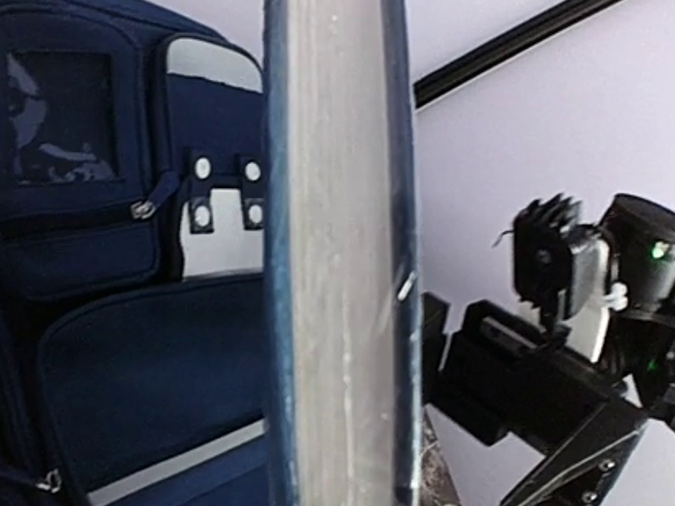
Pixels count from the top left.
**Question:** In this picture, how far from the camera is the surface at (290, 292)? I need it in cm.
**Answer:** 7.5

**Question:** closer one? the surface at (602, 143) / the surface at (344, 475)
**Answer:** surface at (344, 475)

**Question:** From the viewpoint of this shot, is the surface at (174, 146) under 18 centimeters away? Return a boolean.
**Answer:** false

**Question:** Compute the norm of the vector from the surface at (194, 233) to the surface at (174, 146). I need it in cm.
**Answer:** 6.0

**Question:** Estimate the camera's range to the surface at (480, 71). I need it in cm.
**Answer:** 81.6

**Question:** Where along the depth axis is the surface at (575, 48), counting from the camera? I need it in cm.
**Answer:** 75.5

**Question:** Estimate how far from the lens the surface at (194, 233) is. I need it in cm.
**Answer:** 36.9

